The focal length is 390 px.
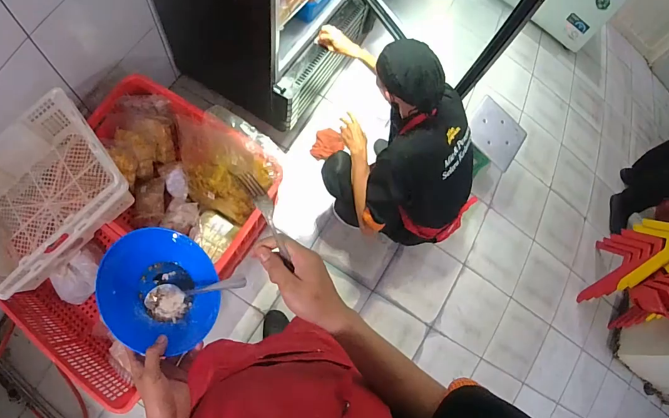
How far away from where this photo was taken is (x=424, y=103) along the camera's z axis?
984 millimetres

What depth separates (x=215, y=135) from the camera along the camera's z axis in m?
1.034

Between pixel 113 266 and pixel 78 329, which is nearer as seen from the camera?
pixel 113 266

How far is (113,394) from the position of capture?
883mm

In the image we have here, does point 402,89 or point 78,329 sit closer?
point 402,89

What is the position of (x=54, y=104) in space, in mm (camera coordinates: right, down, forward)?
(-736, -278, 798)

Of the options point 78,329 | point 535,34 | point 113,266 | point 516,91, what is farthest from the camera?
point 535,34

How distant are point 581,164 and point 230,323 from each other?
1.996 m

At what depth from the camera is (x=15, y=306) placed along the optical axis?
965 millimetres

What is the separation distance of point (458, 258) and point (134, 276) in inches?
55.10

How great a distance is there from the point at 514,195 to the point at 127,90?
1707 mm

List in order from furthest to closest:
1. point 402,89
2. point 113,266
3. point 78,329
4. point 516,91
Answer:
point 516,91 > point 78,329 > point 402,89 > point 113,266

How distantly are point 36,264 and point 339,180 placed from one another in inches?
36.56

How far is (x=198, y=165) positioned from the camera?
110.6cm

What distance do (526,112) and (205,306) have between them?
6.480 feet

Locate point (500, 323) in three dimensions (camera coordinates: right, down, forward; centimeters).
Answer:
(75.9, 50.7, 156.1)

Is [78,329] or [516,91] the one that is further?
[516,91]

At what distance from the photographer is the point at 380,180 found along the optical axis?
3.656ft

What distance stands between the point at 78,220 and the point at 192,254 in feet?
1.544

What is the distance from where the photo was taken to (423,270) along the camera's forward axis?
1.585 meters

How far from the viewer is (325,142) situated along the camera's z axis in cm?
158.3

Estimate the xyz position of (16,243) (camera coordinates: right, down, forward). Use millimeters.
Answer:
(-883, 112, 812)

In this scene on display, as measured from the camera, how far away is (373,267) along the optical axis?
154.9 cm
